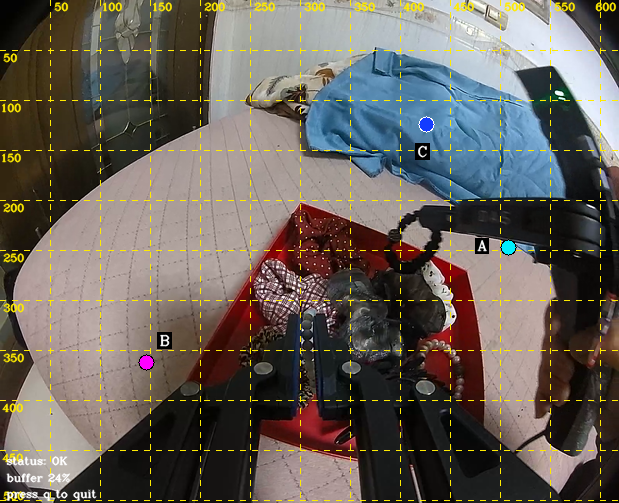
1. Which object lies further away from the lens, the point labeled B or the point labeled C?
point labeled C
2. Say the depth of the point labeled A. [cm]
41.1
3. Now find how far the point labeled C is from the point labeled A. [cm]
35.2
